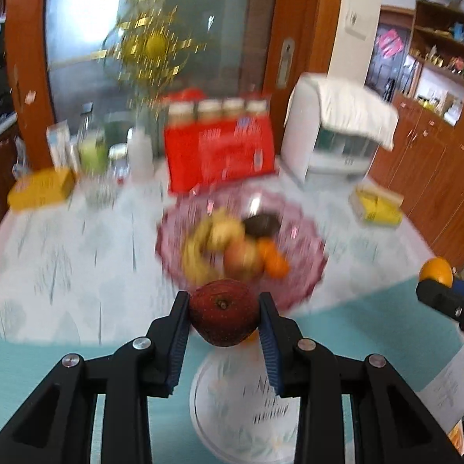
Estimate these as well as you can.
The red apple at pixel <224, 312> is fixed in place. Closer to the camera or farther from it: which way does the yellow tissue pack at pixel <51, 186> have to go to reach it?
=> Closer
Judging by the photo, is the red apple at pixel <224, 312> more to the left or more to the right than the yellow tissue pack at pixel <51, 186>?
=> Right
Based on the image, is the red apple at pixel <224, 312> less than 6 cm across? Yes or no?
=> Yes
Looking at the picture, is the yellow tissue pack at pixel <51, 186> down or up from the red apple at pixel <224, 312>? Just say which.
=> Up
